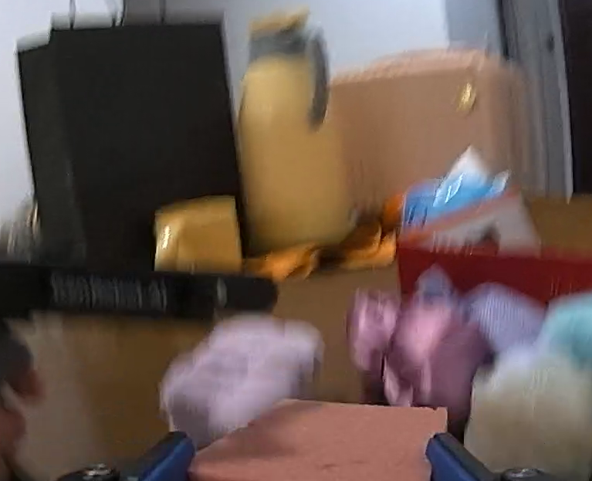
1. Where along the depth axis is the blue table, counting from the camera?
Can't see any blue table.
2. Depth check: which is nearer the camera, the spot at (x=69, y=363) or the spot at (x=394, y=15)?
The spot at (x=69, y=363).
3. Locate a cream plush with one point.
(x=534, y=417)
